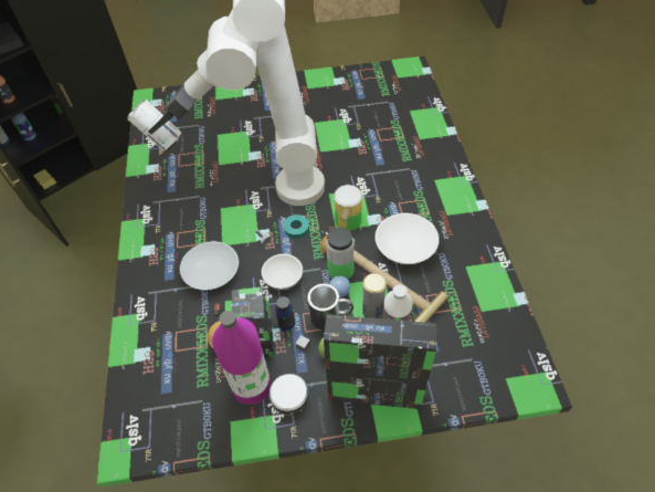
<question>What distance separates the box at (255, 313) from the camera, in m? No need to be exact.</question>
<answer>Approximately 1.2 m.</answer>
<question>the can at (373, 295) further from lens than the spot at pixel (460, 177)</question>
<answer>No.</answer>
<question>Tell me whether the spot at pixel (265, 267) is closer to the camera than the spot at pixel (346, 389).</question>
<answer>No.</answer>
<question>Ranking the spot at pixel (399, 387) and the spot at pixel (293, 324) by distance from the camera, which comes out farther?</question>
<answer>I think the spot at pixel (293, 324).</answer>
